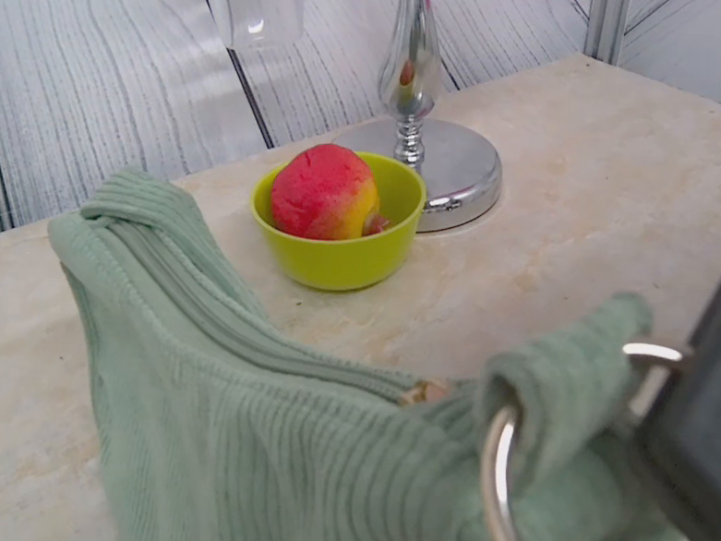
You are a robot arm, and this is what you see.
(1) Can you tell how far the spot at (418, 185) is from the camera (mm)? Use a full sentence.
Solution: The camera is separated from the spot at (418, 185) by 391 mm.
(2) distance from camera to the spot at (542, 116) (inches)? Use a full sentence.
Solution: Relative to the camera, the spot at (542, 116) sits at a depth of 23.1 in.
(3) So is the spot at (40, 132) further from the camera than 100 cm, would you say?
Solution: No
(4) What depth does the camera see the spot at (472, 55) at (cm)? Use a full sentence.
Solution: From where the picture was taken, the spot at (472, 55) is about 68.3 cm away.
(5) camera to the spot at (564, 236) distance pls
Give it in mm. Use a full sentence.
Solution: The spot at (564, 236) appears at a camera distance of 432 mm.
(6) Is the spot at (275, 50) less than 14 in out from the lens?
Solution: No
